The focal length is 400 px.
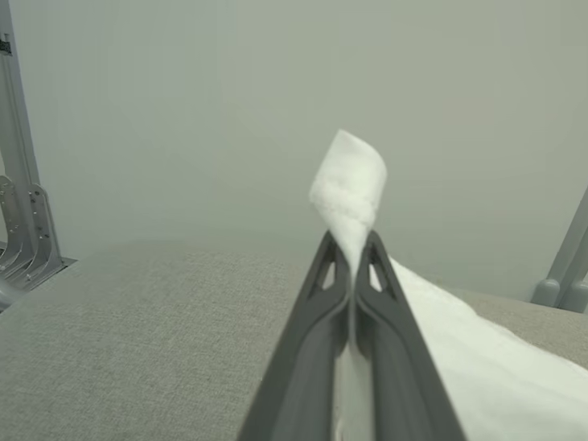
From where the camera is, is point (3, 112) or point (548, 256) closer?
point (548, 256)

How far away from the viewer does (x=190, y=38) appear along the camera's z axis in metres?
0.59

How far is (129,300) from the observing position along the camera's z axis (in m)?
0.34

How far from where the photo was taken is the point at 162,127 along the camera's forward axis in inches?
26.30

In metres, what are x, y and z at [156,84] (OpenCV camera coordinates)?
(-0.214, -0.215, 0.638)

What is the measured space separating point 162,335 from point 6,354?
102 millimetres

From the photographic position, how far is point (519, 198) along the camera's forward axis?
57.6 centimetres

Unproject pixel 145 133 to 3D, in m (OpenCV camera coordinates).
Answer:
(-0.246, -0.147, 0.681)

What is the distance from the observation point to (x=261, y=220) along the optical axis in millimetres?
702

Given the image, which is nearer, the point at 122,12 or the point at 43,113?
the point at 122,12

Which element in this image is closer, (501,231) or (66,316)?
(66,316)

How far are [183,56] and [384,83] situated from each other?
0.30m

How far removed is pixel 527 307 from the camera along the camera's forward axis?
1.179 feet

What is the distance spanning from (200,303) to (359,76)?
399mm

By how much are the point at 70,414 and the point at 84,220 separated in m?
0.63

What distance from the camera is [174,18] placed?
1.926ft

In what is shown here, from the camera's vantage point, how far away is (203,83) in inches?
24.40

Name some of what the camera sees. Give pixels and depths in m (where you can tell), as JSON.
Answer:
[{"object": "grey cushion", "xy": [89, 377], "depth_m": 0.265}, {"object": "red-and-white garment", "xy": [549, 418]}]
